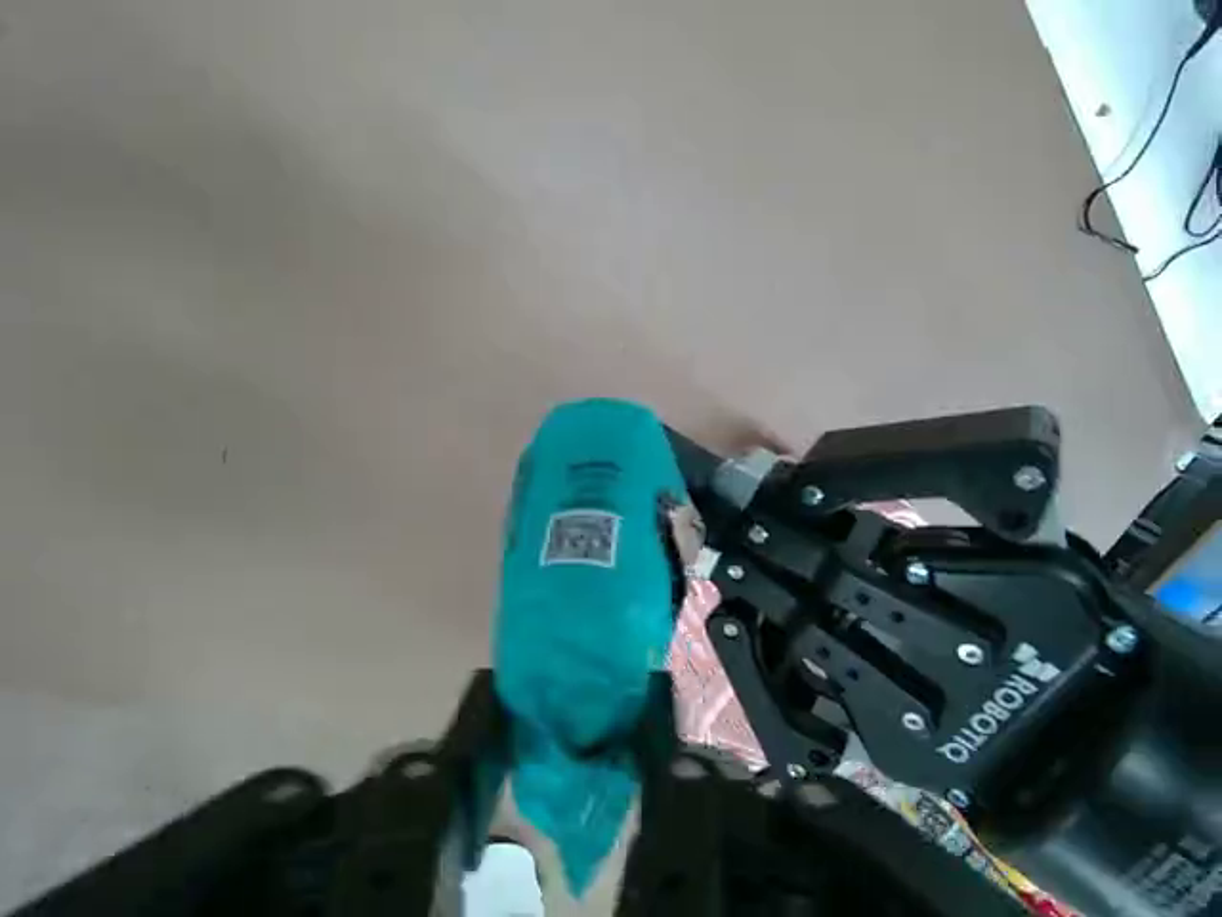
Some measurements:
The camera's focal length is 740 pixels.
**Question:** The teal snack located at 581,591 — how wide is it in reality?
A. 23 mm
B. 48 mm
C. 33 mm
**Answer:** C

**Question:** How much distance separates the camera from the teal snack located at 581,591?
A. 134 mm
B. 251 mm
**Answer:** A

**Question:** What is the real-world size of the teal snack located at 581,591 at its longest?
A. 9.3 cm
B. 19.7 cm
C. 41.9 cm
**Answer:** A

